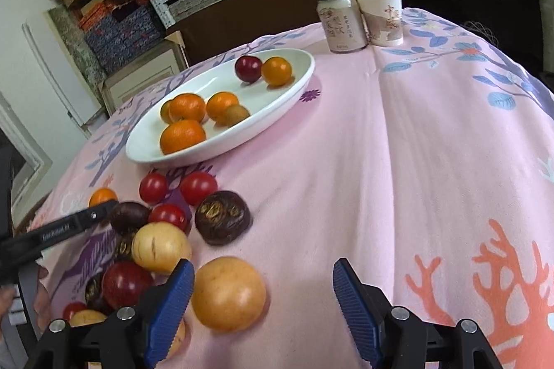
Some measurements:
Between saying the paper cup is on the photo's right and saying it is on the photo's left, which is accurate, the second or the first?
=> The first.
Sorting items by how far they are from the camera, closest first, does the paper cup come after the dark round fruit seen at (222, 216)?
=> Yes.
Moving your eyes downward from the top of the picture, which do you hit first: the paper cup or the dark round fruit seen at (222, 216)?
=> The paper cup.
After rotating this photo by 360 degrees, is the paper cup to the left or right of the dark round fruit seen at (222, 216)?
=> Right.
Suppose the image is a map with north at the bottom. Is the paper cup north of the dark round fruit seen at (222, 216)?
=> No.
